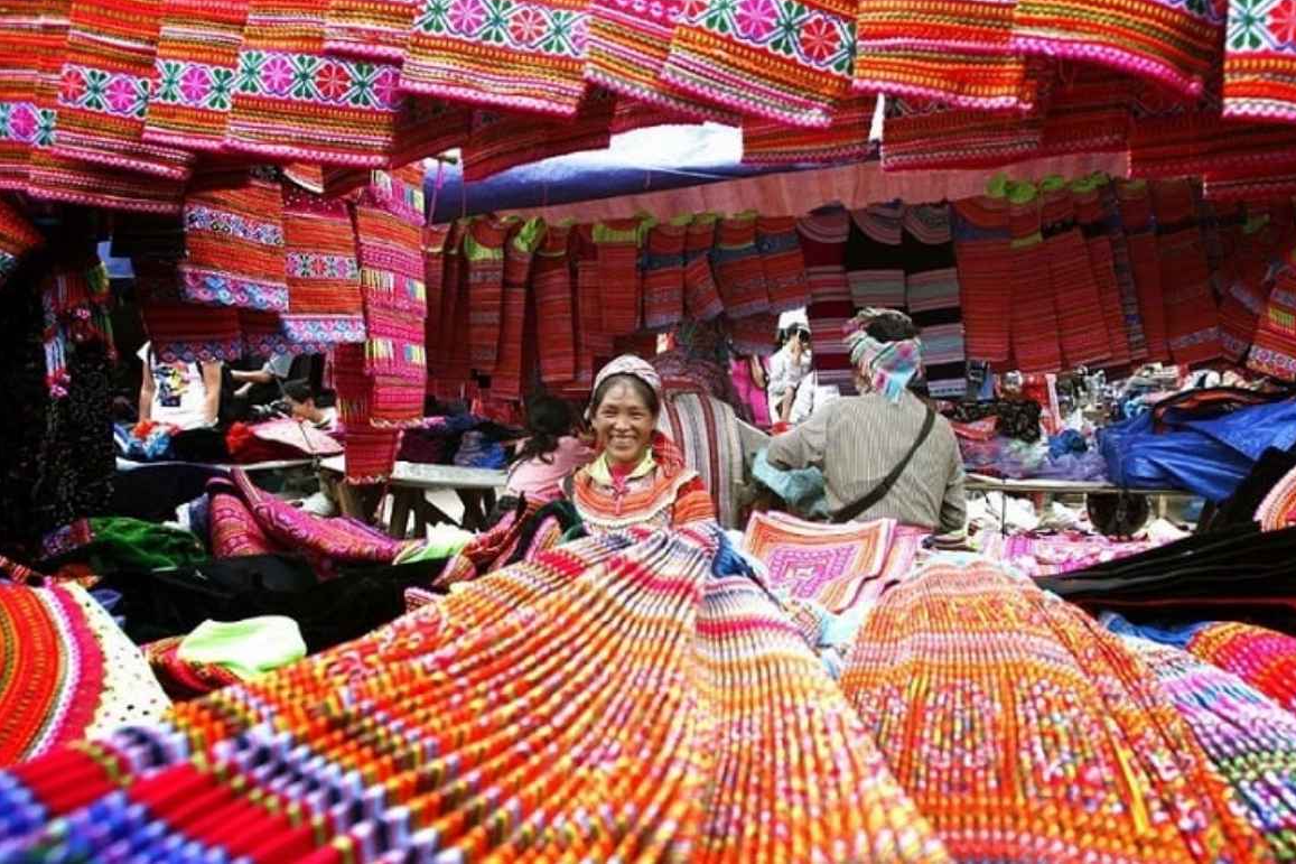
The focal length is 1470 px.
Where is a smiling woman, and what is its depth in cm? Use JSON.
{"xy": [634, 457], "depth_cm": 438.8}
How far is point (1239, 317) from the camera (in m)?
4.950
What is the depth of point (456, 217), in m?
5.195
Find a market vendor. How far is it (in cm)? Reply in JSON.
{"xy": [882, 436], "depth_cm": 443.3}
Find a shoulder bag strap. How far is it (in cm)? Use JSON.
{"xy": [887, 480], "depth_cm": 437.8}
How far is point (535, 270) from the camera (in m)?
5.244
